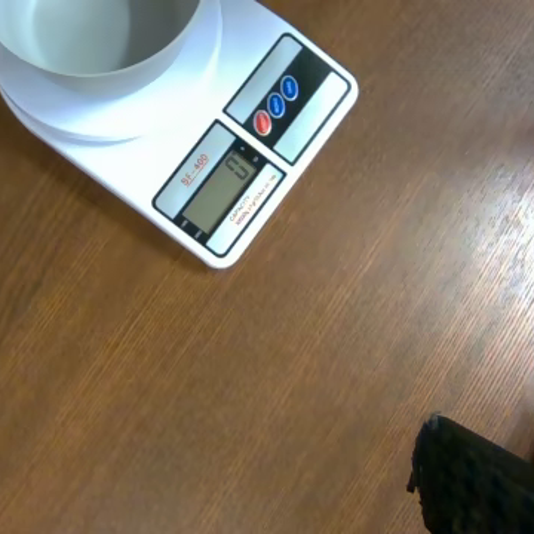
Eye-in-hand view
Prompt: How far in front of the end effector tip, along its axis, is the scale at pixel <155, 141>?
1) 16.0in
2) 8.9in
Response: 2

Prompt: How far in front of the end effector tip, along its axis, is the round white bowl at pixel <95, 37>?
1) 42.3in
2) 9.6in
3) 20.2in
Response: 2

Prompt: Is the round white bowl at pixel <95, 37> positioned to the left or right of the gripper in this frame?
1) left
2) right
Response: 1

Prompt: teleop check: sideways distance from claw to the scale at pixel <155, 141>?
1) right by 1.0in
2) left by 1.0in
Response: 2

